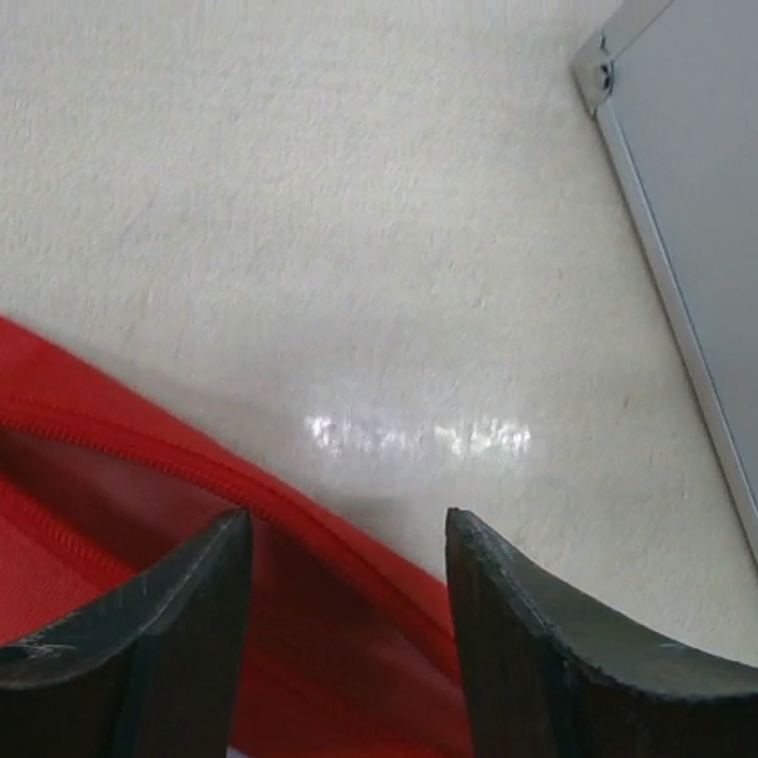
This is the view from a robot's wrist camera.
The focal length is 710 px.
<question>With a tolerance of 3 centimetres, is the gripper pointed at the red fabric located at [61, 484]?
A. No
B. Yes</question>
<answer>A. No</answer>
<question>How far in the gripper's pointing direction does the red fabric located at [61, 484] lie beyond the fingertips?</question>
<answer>14 millimetres</answer>
